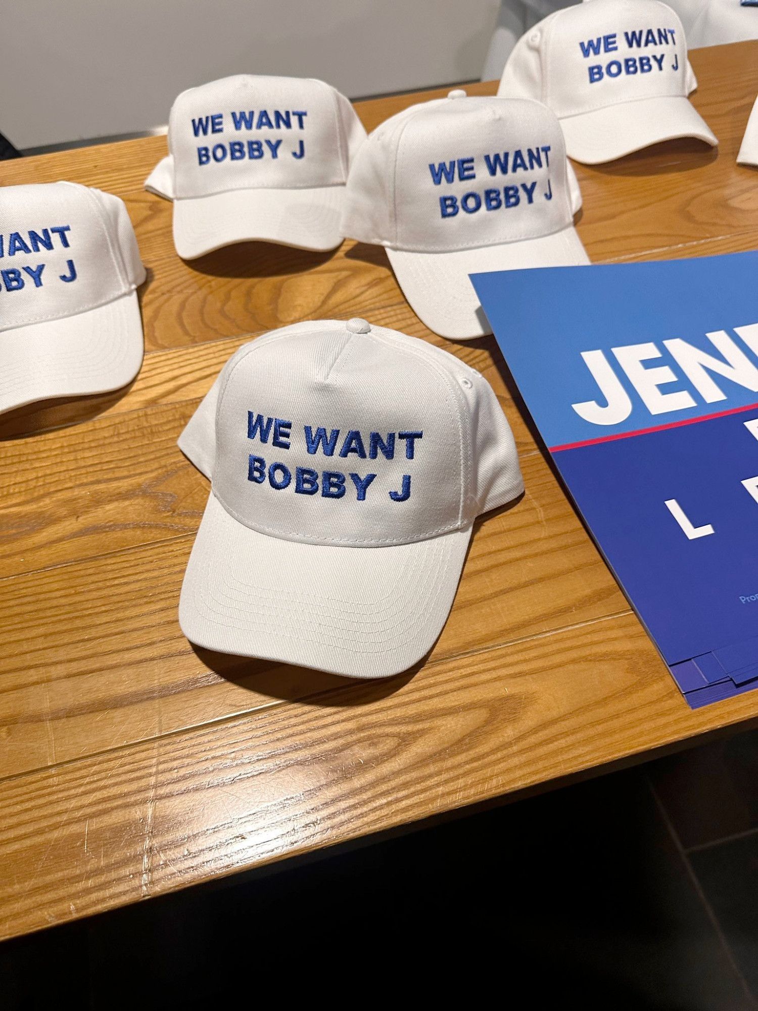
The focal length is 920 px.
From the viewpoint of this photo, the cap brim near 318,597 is 21.9 inches away.
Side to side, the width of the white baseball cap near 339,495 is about 7.5 inches.
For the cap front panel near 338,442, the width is 6.2 inches.
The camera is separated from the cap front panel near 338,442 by 22.3 inches.
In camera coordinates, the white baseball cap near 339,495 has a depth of 22.5 inches.
